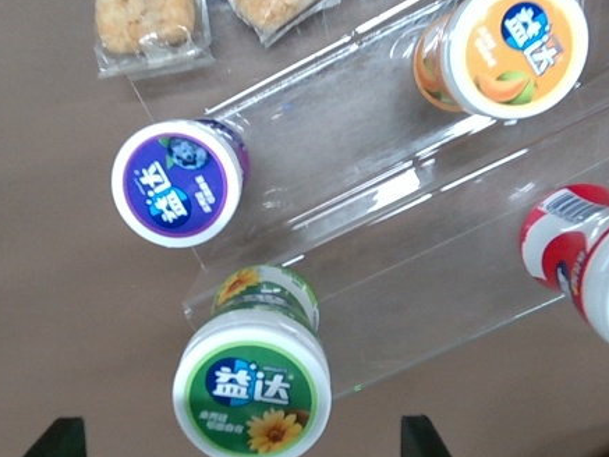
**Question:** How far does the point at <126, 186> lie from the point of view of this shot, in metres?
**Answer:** 0.227 metres

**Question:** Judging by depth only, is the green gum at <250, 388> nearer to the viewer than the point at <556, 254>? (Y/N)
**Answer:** Y

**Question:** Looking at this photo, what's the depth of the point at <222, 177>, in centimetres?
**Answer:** 22.7 centimetres

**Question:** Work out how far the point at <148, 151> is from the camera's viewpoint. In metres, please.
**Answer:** 0.224 metres

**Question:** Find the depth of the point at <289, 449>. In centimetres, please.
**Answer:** 18.7 centimetres

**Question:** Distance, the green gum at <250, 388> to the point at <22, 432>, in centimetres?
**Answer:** 36.7 centimetres

